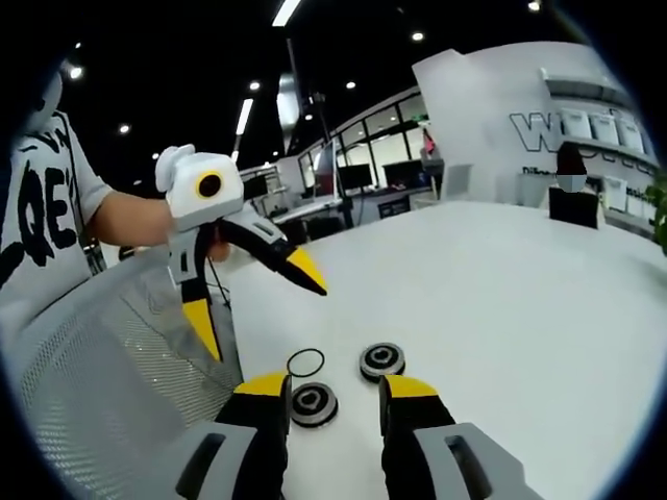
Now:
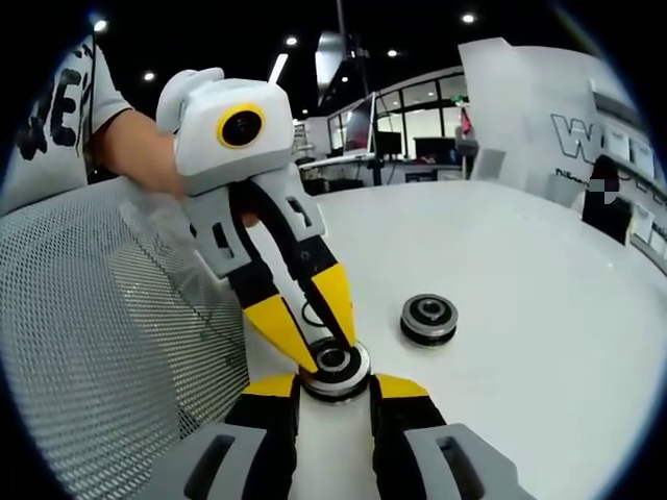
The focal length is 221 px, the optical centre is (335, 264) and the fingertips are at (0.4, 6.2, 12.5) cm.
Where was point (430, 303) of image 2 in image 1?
[381, 351]
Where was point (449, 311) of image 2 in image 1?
[396, 355]
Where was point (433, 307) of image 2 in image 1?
[382, 354]
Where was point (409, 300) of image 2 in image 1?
[366, 349]
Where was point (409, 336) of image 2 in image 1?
[367, 378]
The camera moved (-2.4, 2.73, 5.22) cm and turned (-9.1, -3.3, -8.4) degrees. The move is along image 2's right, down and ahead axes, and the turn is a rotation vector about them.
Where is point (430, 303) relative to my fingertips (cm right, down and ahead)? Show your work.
Match in image 1: (381, 351)
Lens distortion: too large to triangulate
Estimated depth ≈ 14.7 cm
Right of the camera ≈ 6.9 cm
Down from the camera ≈ 2.8 cm
Offset = (right, down, depth) - fingertips = (6.9, 2.8, 14.7) - (0.4, 6.2, 12.5) = (6.5, -3.4, 2.2) cm
Would the fingertips close on that exact spot? no
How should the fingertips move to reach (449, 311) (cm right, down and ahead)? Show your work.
Match in image 1: (396, 355)
Lens distortion: too large to triangulate
Estimated depth ≈ 13.8 cm
Right of the camera ≈ 8.0 cm
Down from the camera ≈ 3.3 cm
Offset = (right, down, depth) - fingertips = (8.0, 3.3, 13.8) - (0.4, 6.2, 12.5) = (7.6, -2.9, 1.3) cm
Would the fingertips close on that exact spot? no
